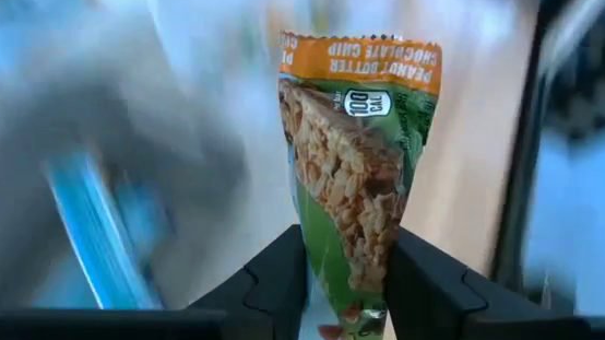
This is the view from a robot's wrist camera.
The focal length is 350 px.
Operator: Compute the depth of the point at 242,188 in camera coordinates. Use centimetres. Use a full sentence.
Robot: The z-distance from the camera to the point at 242,188 is 28.1 cm.
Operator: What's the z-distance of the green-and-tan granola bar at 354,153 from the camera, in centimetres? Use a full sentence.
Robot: Looking through the camera, the green-and-tan granola bar at 354,153 is about 8.5 cm away.
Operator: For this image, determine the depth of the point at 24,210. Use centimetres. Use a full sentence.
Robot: The point at 24,210 has a depth from the camera of 23.5 cm.
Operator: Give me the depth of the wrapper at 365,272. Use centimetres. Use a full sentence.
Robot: As far as I can tell, the wrapper at 365,272 is 9.1 cm from the camera.
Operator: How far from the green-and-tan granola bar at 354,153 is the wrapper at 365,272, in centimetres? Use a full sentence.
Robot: A string stretched from the wrapper at 365,272 to the green-and-tan granola bar at 354,153 would measure 3.1 cm.
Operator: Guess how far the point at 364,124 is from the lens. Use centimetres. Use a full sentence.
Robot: The distance between the lens and the point at 364,124 is 8.6 cm.
